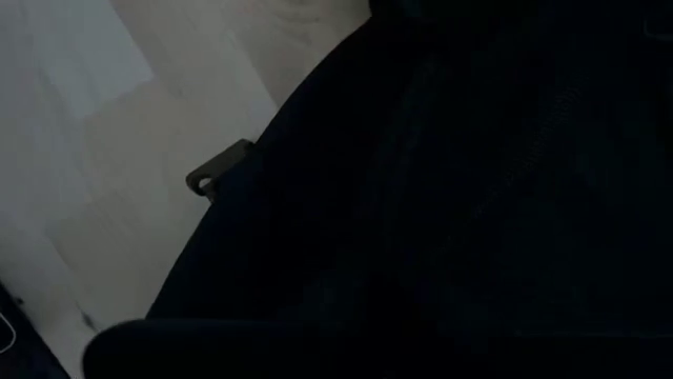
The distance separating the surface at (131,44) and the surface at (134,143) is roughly 4.7 cm.
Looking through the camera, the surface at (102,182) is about 16.7 cm away.
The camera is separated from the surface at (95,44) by 16.0 cm.
